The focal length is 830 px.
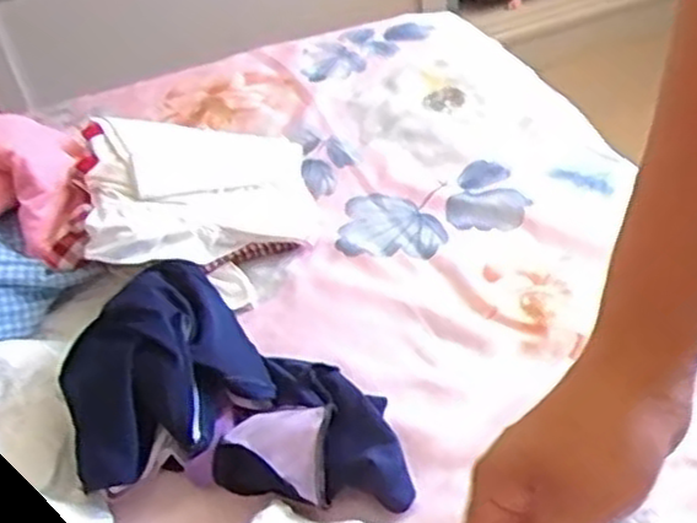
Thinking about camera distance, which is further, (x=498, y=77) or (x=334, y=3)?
(x=334, y=3)

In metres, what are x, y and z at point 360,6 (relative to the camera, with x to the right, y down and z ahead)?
(0.022, -0.495, 1.621)

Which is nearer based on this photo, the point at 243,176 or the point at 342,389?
the point at 342,389

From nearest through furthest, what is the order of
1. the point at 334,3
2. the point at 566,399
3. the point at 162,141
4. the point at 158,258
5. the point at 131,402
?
the point at 566,399 → the point at 131,402 → the point at 158,258 → the point at 162,141 → the point at 334,3

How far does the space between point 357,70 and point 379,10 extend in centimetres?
78.6

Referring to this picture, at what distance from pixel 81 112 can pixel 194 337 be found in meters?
0.50

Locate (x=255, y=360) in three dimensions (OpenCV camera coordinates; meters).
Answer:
(-0.067, 0.072, 0.604)

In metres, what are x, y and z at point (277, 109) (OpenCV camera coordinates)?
(-0.074, -0.160, 0.877)

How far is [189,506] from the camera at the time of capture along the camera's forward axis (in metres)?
0.55

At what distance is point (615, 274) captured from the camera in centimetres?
38.3

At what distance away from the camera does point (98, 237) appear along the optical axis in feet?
2.16

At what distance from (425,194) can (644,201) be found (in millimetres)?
398

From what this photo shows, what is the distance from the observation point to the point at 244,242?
0.72m

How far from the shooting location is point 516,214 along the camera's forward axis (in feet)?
2.36

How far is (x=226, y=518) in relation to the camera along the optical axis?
54.5 cm

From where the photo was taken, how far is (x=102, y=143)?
0.72 m

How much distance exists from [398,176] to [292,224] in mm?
117

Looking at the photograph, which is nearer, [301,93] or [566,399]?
[566,399]

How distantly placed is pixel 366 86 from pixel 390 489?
0.48 m

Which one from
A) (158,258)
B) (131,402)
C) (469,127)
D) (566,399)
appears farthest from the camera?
(469,127)

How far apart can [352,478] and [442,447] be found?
0.07 meters

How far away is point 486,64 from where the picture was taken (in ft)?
2.93

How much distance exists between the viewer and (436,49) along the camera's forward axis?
0.93 meters
